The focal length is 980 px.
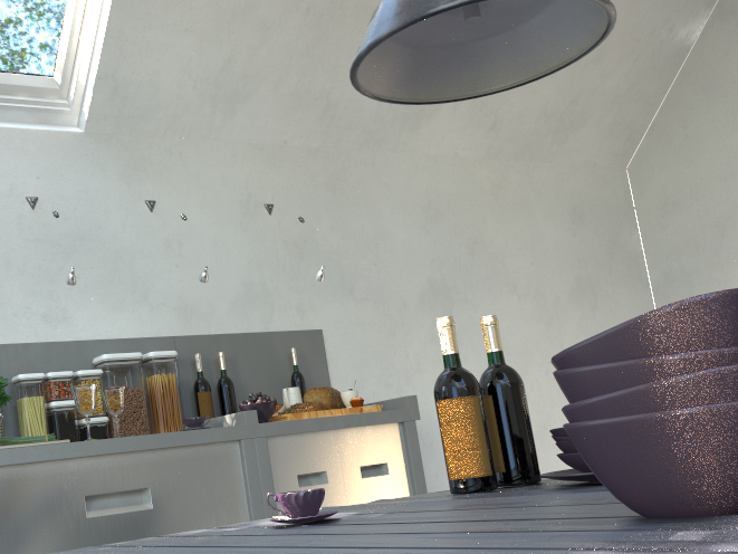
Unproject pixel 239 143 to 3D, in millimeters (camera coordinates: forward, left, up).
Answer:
(4467, 588, 610)

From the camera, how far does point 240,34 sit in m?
4.16

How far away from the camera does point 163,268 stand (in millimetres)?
4064

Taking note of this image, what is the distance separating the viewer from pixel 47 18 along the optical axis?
12.5 feet

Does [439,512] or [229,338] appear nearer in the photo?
[439,512]

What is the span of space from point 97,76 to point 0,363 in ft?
4.05

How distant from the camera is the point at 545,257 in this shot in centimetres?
555

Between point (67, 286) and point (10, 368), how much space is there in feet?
1.38

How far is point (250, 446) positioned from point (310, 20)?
1.93 metres

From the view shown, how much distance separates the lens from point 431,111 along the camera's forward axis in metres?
5.03

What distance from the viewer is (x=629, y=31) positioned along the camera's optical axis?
549cm

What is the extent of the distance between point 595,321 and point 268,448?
8.85 feet

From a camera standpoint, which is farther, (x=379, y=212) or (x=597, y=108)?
(x=597, y=108)

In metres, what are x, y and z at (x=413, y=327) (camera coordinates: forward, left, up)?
(4.85, -0.20, -0.25)

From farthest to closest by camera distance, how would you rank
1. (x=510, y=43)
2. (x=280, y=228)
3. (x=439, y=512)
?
(x=280, y=228) > (x=510, y=43) > (x=439, y=512)

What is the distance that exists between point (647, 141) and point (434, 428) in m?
2.37

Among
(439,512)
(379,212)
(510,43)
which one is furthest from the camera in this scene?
(379,212)

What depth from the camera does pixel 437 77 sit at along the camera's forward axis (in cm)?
188

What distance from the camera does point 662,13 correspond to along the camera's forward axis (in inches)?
219

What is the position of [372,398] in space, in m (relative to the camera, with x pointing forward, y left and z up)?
(4.59, 0.00, -0.57)

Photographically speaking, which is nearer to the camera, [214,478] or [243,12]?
[214,478]

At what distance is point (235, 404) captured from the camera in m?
4.00

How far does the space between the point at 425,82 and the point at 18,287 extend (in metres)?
2.33
